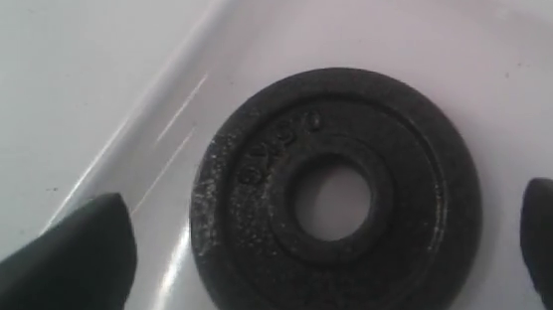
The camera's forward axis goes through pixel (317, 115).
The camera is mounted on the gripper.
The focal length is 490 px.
Question: With x forward, y left, z up as the camera axes, give the position of the black disc relative to the gripper's fingertips in metres.
Answer: (0.019, -0.009, -0.021)

